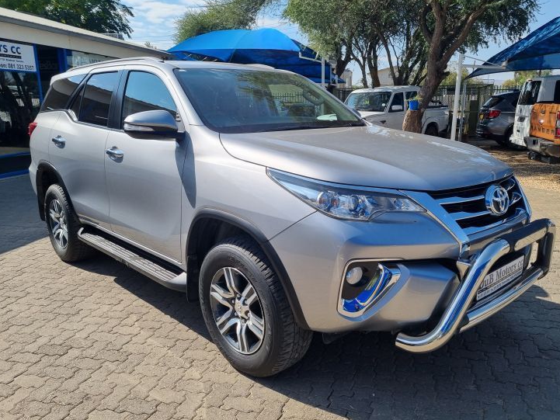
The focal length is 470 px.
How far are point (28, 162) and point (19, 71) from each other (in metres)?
2.09

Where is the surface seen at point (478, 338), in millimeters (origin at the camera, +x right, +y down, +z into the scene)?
(1410, 914, 3334)

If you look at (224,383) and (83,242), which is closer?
(224,383)

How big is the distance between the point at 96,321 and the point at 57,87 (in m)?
2.72

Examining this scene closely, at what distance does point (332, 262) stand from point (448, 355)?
1.42 meters

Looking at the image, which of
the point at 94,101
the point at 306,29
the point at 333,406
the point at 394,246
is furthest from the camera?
the point at 306,29

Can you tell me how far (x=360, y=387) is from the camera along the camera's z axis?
2.84 meters

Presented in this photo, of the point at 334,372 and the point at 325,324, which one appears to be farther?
the point at 334,372

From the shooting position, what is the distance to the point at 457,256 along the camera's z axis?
7.77ft

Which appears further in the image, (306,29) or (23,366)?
(306,29)

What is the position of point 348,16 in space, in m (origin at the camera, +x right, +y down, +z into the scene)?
(2.29, -6.47, 15.76)

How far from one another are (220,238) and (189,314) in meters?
1.09

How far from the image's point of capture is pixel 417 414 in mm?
2563

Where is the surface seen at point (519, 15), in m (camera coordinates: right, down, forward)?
(8.34, -6.77, 16.28)

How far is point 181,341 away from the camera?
3418 millimetres

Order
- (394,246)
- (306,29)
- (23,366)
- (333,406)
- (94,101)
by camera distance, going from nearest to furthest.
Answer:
(394,246), (333,406), (23,366), (94,101), (306,29)

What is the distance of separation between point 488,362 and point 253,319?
157 cm

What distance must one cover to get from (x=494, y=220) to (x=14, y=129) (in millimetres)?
11476

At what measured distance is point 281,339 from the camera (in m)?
2.57

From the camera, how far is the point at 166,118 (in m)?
2.99

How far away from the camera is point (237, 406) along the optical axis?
8.83 feet

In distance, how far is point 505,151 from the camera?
14205 mm

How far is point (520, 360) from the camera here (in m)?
3.06
